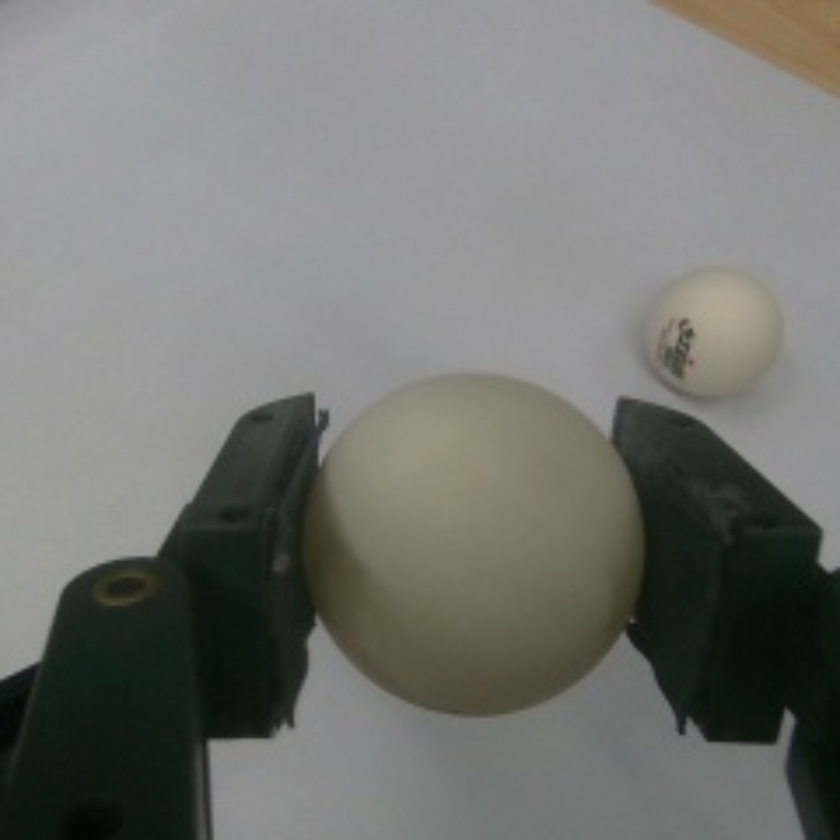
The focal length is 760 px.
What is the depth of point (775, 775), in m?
0.196
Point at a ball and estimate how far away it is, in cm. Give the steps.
Location: (715, 323)
Endpoints: (714, 271), (714, 393)
Apparent span = 393 - 271 = 122 px
Real span ≈ 3.7 cm
Distance from the camera = focal length * real span / apparent span = 760 * 3.7 / 122 = 23.0 cm
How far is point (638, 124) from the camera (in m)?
0.313
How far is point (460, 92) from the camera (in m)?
0.323
